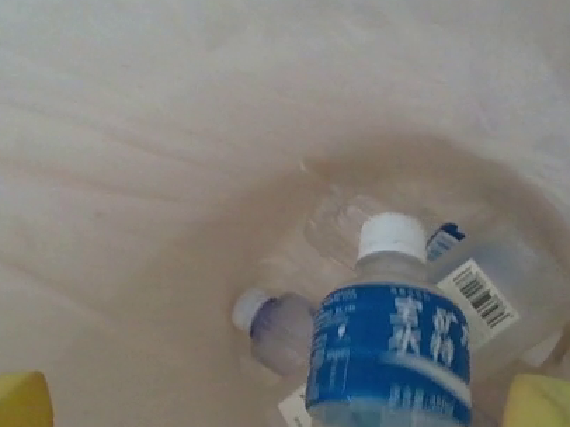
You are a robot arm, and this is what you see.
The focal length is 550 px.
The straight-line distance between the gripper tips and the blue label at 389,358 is 0.109 meters.
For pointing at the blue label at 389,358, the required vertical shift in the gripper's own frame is down.
